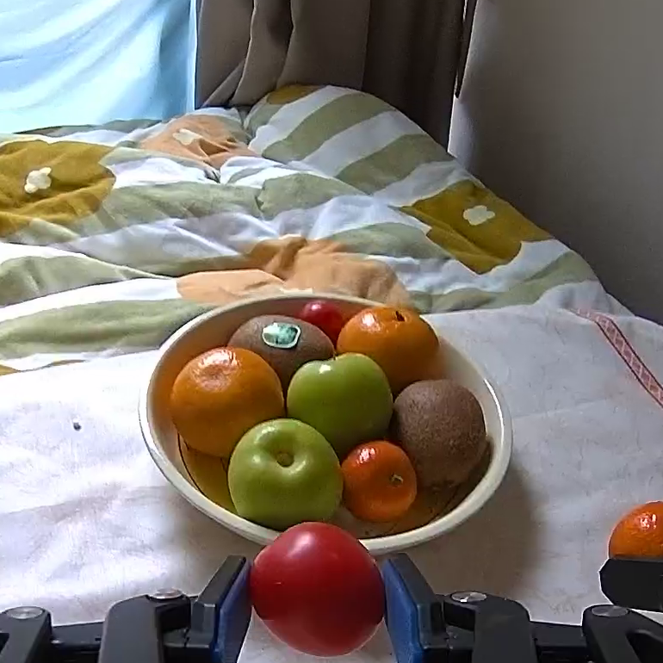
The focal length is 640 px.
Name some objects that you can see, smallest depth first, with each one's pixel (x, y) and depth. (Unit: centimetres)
1. green apple: [283, 473]; 28.0 cm
2. large orange fruit: [220, 393]; 31.5 cm
3. brown kiwi: [439, 424]; 32.3 cm
4. green apple: [347, 398]; 32.3 cm
5. brown kiwi: [287, 343]; 35.7 cm
6. large orange fruit: [399, 340]; 35.8 cm
7. white bowl: [213, 329]; 38.7 cm

